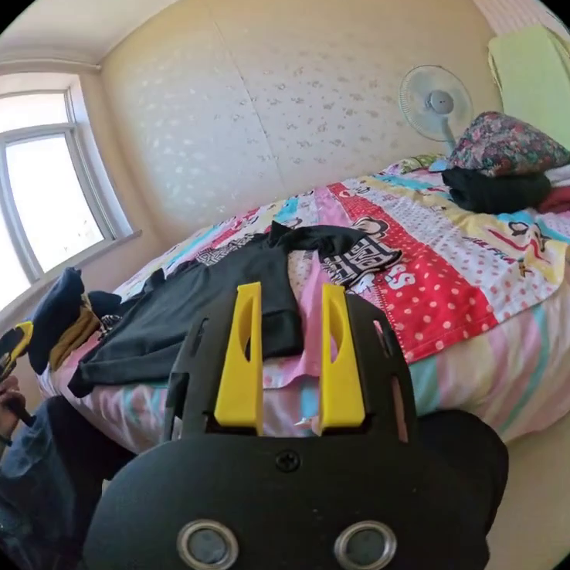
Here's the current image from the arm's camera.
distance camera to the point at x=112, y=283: 51.2 inches.
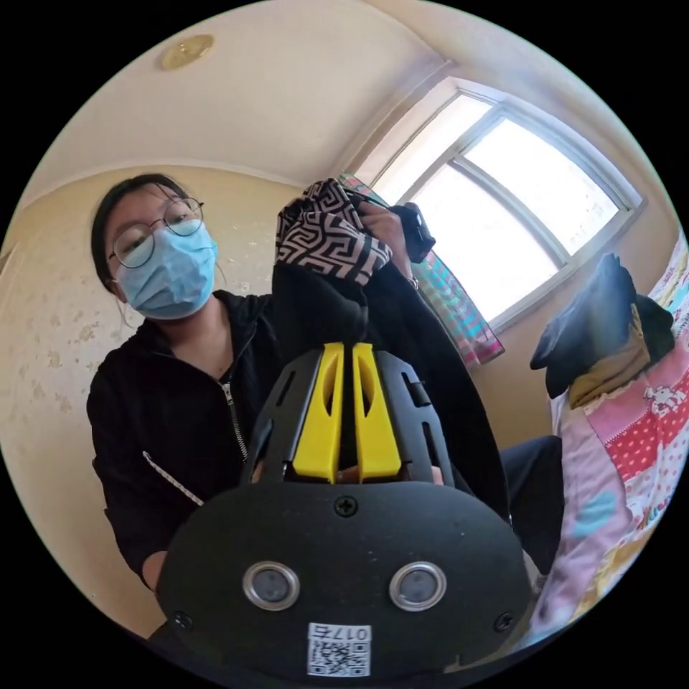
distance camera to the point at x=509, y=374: 36.5 inches.
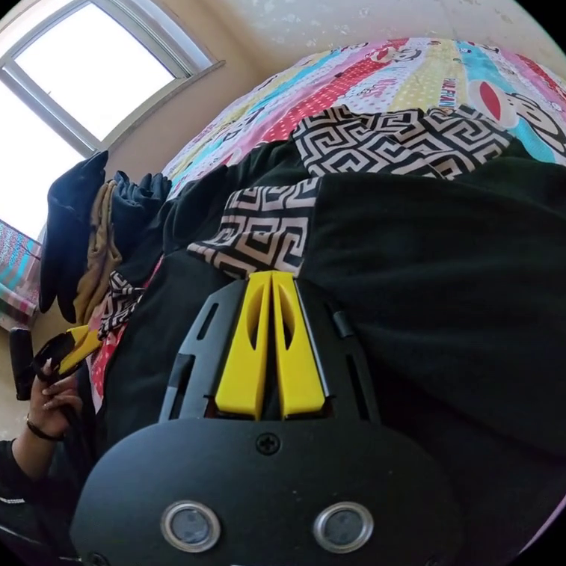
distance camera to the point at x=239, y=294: 3.9 inches.
